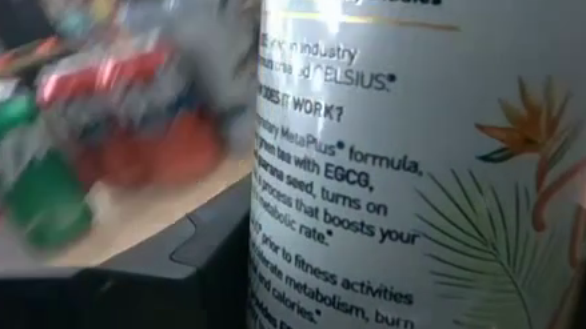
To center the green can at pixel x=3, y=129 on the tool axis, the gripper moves 0.249 meters left and 0.061 meters down.
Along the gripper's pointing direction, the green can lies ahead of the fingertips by 0.173 meters.
